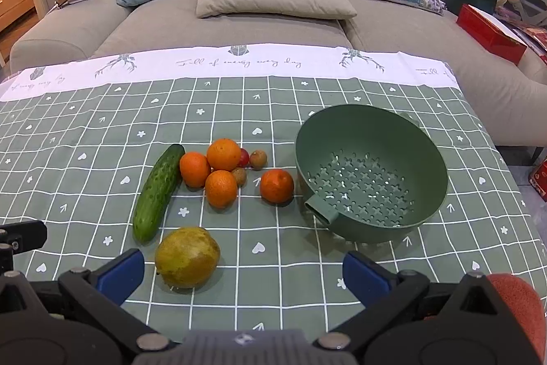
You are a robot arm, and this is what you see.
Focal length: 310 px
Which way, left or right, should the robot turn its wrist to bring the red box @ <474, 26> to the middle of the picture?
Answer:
Right
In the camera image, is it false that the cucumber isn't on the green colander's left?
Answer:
Yes
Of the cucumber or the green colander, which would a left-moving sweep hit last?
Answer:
The cucumber
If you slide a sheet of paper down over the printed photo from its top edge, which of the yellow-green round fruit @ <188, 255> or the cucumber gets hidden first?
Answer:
The cucumber
